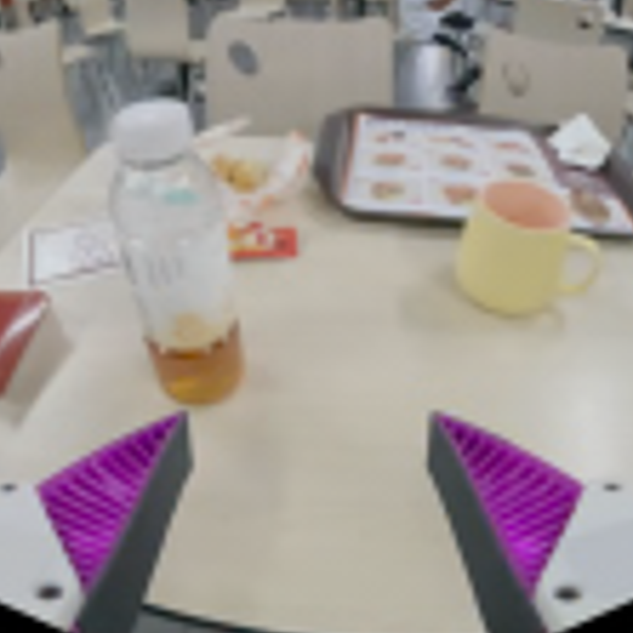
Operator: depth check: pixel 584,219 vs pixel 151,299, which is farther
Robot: Pixel 584,219.
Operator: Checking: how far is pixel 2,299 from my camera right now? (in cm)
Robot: 35.6 centimetres.
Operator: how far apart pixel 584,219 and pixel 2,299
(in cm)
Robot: 60.1 centimetres.
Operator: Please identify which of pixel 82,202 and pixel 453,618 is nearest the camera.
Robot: Pixel 453,618.
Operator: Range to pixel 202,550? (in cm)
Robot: 27.4 centimetres.
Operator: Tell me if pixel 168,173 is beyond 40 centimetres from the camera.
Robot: No.
